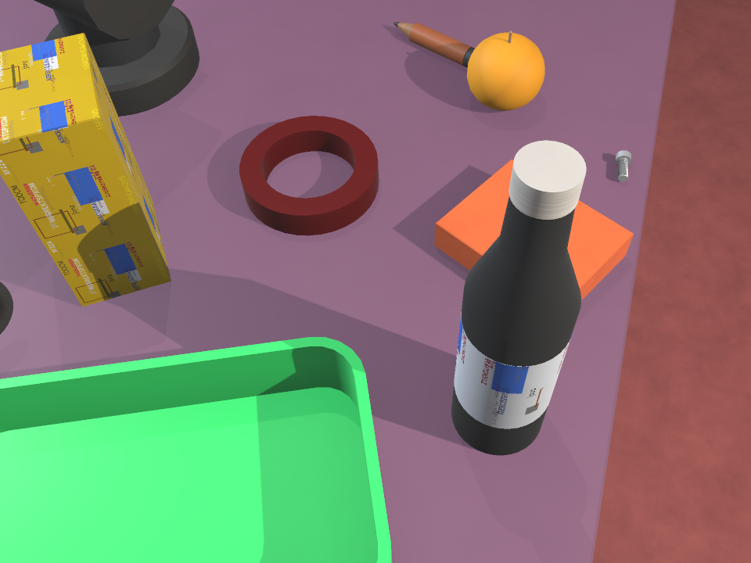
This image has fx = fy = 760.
What's the camera depth reading for the box near (77, 170) (centimeters)? Digits only.
46.6

Compute the depth of the bottle near (519, 306) in camera coordinates. Use centimeters. Digits only.
36.1

How far does point (29, 147) lie from the point of view of this shot (centimeters)? Digits only.
44.1

